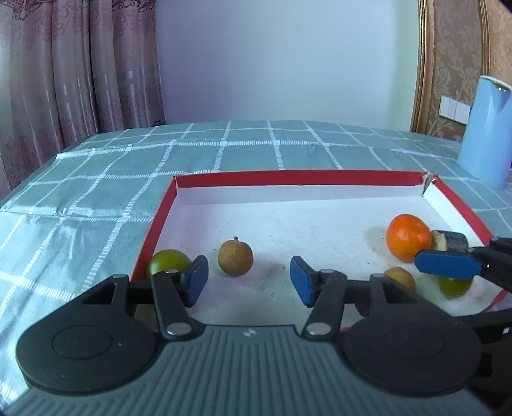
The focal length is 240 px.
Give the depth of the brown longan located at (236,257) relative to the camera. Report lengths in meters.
0.161
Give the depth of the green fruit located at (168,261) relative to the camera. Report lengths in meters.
0.144
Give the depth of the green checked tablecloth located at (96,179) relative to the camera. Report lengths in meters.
0.309
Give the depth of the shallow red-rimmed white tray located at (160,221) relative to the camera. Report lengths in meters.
0.188
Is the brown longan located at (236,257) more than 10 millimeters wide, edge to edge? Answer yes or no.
yes
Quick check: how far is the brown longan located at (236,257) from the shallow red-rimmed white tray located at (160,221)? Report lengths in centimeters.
7.3
